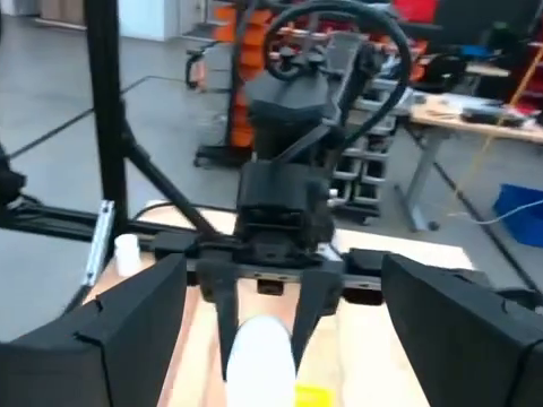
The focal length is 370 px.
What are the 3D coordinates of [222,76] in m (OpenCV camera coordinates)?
(-0.344, -0.879, 2.519)

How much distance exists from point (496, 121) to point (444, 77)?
5.560 ft

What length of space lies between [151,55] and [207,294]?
540.9 cm

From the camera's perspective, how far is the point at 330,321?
62.6 centimetres

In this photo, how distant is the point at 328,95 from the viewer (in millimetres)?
281

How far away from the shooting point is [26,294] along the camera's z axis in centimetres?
151.7

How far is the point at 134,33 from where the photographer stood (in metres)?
5.317

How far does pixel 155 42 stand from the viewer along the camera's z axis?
5536mm

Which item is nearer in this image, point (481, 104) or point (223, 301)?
point (223, 301)

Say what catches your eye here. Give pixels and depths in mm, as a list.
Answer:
- bottle (260, 351): 200 mm

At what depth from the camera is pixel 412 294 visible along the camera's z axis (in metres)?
0.091

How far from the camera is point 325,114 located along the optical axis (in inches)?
10.84

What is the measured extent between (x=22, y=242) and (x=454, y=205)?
9.554ft

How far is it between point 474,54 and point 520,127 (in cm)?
199.8

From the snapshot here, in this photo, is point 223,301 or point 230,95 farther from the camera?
point 230,95

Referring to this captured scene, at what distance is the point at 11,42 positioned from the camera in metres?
5.098

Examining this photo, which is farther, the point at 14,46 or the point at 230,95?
the point at 14,46

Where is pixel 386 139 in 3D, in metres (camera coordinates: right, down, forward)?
(0.668, -0.374, 2.201)
